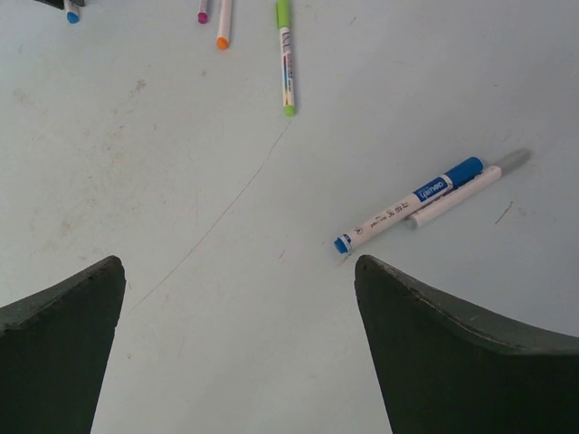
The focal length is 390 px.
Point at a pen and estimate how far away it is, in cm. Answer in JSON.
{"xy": [463, 172], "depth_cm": 33.2}
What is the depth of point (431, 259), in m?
0.330
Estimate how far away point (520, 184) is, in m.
0.334
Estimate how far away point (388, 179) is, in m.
0.353
